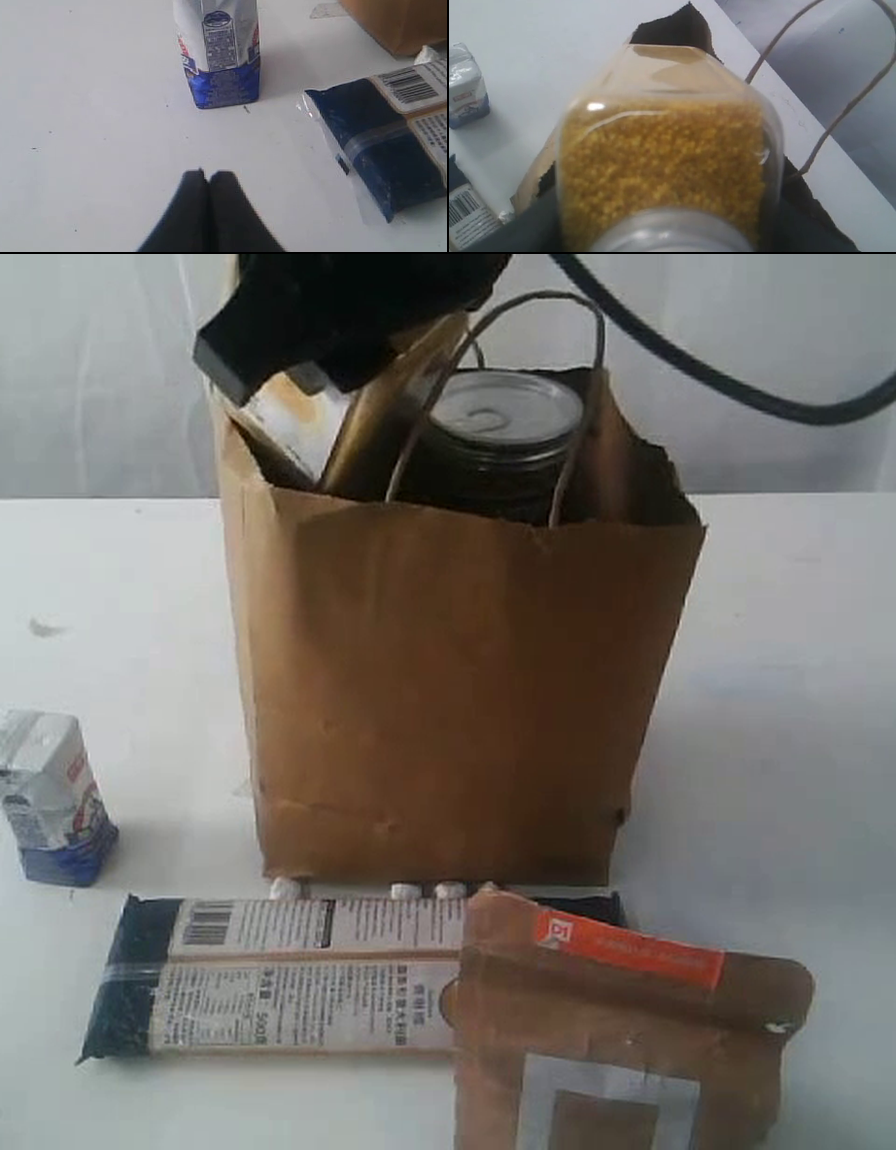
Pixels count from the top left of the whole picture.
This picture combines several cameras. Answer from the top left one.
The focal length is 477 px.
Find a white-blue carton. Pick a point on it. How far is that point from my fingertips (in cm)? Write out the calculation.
Where the fingertips would meet: at (210, 204), depth ≈ 12.0 cm
White-blue carton: at (217, 27), depth ≈ 28.3 cm
Ahead = object depth - fingertip depth = 28.3 - 12.0 = 16.3 cm
Right of the fingertips ≈ 0.6 cm
Down from the fingertips ≈ -6.2 cm
Straight-line distance = sqrt(ahead^2 + right^2 + down^2) = sqrt(16.3^2 + 0.6^2 + (-6.2)^2) = 17.4 cm
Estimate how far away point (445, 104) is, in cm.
27.8
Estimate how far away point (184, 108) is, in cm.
33.2
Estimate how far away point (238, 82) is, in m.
0.314
